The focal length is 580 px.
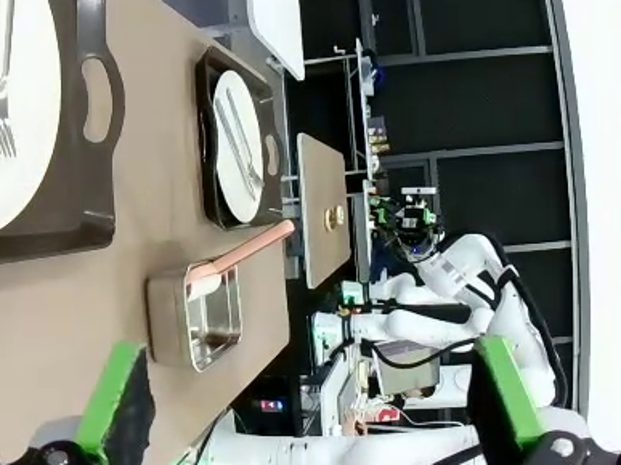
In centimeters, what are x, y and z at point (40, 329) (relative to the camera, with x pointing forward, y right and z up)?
(45.2, -22.6, -8.5)

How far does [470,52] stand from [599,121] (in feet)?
4.056

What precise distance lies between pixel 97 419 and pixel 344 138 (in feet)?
15.392

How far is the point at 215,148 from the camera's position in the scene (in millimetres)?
828

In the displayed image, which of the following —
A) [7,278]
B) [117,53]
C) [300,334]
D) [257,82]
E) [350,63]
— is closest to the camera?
[7,278]

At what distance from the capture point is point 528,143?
4.683 meters

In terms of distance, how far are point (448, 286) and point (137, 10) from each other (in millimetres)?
966

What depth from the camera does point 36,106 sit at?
1.419ft

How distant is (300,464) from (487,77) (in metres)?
4.254

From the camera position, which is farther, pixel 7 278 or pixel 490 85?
pixel 490 85

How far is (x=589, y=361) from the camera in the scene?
14.947 feet

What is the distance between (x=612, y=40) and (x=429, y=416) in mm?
3518

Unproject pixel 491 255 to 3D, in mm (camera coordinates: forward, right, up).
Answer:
(1311, 421, -57)

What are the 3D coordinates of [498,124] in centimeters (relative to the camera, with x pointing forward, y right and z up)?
(469.8, 159.1, 90.0)

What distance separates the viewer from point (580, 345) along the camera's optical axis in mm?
4714

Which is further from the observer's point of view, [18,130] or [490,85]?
[490,85]

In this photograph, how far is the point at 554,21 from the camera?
14.572ft

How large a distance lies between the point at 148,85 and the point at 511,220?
4547 mm

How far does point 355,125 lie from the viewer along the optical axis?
14.741 ft

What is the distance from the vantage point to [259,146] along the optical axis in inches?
42.44

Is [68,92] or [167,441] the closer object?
[68,92]

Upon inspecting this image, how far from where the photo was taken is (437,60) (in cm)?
465.3

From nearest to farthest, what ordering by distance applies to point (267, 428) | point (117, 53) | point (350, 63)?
point (117, 53)
point (267, 428)
point (350, 63)
